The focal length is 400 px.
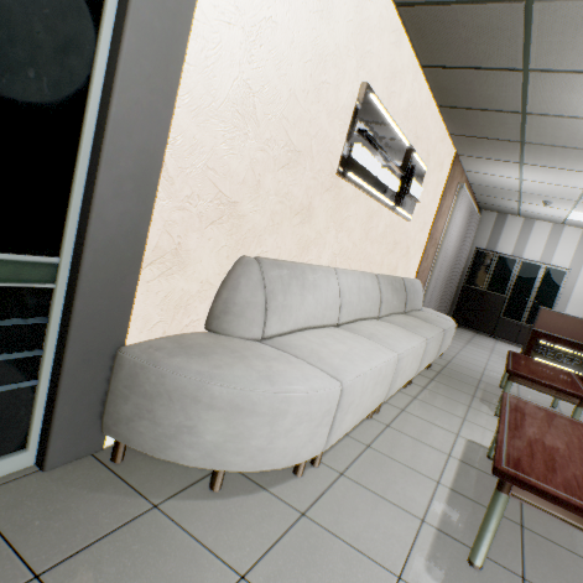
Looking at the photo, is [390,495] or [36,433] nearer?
[36,433]

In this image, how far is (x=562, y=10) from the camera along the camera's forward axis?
9.17ft

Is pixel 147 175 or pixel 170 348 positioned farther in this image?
pixel 170 348

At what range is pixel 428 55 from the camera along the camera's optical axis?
3.85m

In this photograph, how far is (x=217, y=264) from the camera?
239 cm

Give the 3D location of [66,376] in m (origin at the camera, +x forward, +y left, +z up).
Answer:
(1.72, 0.98, -0.37)

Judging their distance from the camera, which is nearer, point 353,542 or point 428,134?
point 353,542

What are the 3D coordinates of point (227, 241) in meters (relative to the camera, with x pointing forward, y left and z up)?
(2.40, 0.39, 0.30)

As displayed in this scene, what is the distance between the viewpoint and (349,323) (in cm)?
380

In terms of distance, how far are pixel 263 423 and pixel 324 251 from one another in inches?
80.2

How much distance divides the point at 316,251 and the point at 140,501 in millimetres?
2296

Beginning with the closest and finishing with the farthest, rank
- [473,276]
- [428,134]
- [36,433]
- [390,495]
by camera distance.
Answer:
1. [36,433]
2. [390,495]
3. [428,134]
4. [473,276]

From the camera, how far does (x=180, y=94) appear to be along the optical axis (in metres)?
1.82

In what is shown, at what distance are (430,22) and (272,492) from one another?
3.76 metres

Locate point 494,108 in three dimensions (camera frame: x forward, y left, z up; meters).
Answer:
(4.60, -2.35, 2.11)

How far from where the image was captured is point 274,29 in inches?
86.6

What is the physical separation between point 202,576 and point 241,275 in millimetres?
1484

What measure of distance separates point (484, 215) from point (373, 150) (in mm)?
8714

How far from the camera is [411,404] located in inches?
154

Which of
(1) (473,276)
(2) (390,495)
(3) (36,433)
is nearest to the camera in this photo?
(3) (36,433)

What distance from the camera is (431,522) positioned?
2150 millimetres

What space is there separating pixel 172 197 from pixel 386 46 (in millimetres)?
2574

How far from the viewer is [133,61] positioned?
1561mm
